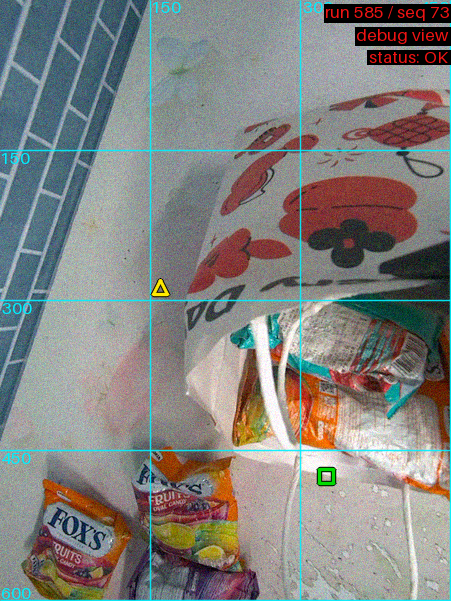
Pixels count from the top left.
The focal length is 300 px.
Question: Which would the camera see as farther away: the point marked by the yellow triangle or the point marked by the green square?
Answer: The point marked by the yellow triangle.

